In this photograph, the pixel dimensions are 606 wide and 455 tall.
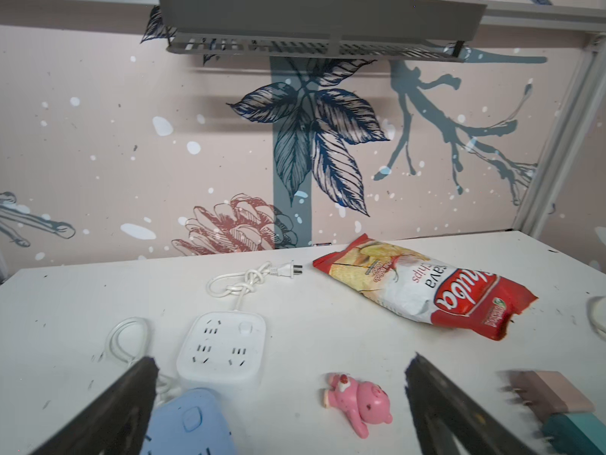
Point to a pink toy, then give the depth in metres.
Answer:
[358, 406], 0.267 metres

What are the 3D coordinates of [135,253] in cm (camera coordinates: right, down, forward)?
(-35.2, 5.1, 50.5)

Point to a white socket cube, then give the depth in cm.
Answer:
[224,345], 30.3 cm

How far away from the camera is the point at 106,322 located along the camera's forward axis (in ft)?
1.160

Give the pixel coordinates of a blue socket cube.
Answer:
(189, 425)

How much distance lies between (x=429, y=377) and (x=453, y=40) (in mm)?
411

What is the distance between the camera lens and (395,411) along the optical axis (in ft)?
0.951

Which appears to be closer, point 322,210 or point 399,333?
point 399,333

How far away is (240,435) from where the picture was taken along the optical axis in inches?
9.96

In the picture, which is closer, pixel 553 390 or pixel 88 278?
pixel 553 390

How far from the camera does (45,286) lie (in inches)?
15.91

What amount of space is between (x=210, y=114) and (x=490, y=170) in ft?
2.128

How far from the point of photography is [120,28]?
0.367 meters

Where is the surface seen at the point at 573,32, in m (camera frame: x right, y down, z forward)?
(0.531, -0.362, 0.549)

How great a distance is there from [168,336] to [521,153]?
0.820 meters

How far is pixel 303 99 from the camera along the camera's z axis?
484mm

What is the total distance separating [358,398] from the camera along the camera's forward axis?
26.8cm

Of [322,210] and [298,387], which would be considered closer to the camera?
[298,387]

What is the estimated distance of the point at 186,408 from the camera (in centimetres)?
24.0

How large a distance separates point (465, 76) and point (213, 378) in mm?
665
